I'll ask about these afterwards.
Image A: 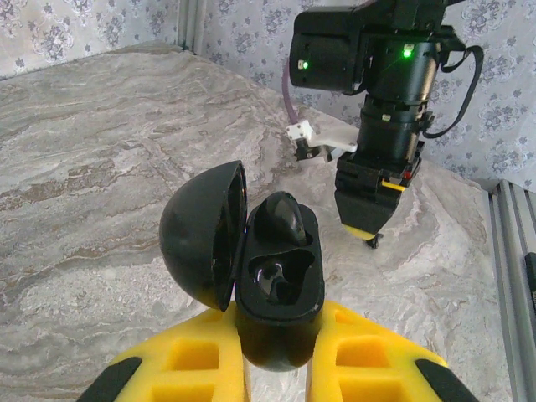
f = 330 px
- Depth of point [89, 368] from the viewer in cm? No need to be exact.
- 23 cm
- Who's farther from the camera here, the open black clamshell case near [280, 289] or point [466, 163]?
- Point [466, 163]
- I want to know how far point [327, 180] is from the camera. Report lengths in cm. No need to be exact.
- 48 cm
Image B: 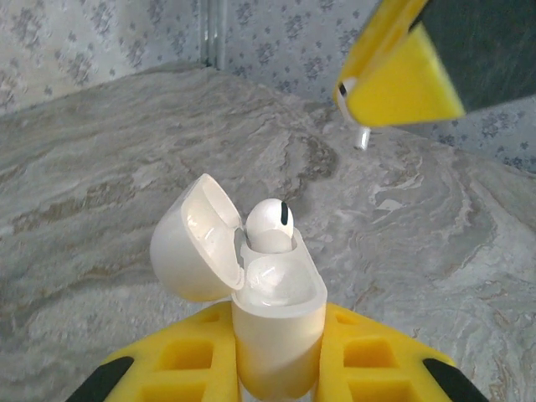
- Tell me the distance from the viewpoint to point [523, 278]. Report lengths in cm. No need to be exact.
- 34 cm
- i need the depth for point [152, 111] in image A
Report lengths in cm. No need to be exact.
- 49 cm
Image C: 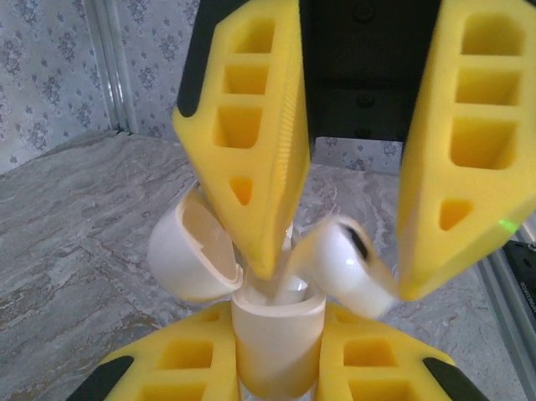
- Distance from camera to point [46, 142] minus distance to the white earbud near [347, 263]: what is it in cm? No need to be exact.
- 53 cm
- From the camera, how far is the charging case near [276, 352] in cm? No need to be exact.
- 7 cm
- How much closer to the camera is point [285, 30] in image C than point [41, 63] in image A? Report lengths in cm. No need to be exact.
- 42 cm
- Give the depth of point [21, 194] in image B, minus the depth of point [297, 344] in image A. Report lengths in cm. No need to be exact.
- 26 cm
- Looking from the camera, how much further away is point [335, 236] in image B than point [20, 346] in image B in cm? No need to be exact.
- 13 cm
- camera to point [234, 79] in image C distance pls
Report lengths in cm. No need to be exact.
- 8 cm
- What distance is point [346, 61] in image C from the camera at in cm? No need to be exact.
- 11 cm
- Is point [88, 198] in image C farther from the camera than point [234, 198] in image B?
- Yep
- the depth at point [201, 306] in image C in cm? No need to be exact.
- 34 cm
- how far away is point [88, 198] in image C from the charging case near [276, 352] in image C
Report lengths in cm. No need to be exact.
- 50 cm
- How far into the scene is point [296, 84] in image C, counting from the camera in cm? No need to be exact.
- 8 cm
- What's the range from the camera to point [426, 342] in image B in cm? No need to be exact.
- 27 cm
